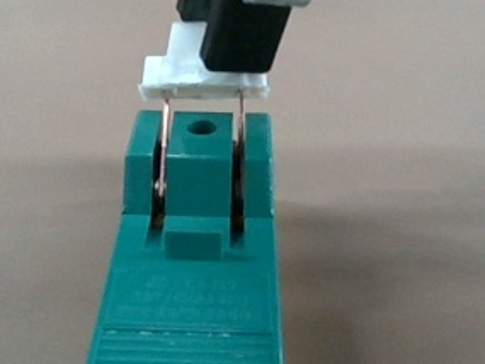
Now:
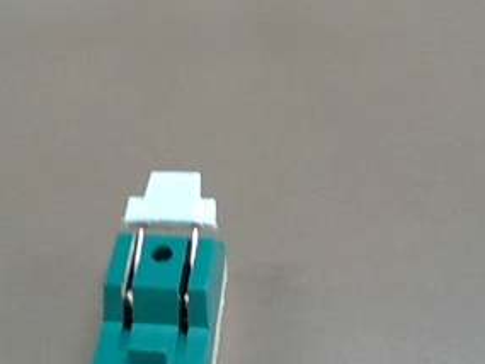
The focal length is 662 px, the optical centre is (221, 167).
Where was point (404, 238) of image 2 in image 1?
[478, 164]
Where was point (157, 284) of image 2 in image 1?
[200, 156]
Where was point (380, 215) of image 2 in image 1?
[443, 144]
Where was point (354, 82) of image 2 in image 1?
[379, 38]
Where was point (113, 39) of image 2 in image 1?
[99, 7]
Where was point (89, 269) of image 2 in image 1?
[87, 201]
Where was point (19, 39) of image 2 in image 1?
out of view
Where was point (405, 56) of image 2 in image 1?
[428, 19]
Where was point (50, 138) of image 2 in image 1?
[30, 84]
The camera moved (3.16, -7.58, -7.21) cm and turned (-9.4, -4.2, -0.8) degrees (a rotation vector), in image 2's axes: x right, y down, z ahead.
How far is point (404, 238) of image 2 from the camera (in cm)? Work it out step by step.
Match in image 1: (478, 164)
Lens distortion: small
Corrected for the turn = (478, 164) rotated by (9.4, 4.2, 0.8) degrees = (541, 57)
Parallax in y = 57 - 238 = -181 px
Pixels from centre = 57 - 167 = -110 px
Depth = (focal length · move down - pixels from centre · move ahead) / parallax = (662 · (-7.58) - (-110) · (-7.21)) / (-181) = (-5017.96 - 793.1) / (-181) = -5811.06 / (-181) = 32.1 cm
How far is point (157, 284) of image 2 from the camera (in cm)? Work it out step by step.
Match in image 1: (200, 156)
Lens distortion: small
Corrected for the turn = (200, 156) rotated by (9.4, 4.2, 0.8) degrees = (250, 46)
Parallax in y = 46 - 284 = -238 px
Pixels from centre = 46 - 167 = -121 px
Depth = (focal length · move down - pixels from centre · move ahead) / parallax = (662 · (-7.58) - (-121) · (-7.21)) / (-238) = (-5017.96 - 872.41) / (-238) = -5890.37 / (-238) = 24.7 cm
